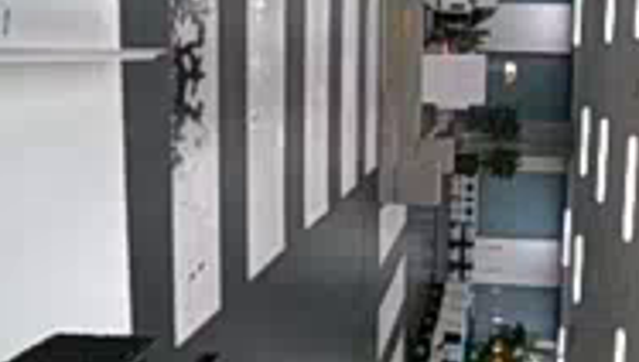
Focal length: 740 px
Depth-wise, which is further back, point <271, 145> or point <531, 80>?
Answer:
point <531, 80>
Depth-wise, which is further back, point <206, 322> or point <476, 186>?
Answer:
point <476, 186>
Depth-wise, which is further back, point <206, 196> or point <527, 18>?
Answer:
point <527, 18>
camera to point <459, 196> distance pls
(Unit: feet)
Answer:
41.7 feet
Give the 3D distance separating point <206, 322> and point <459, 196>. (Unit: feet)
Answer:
33.6 feet
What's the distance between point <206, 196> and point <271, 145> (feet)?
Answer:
2.5 feet
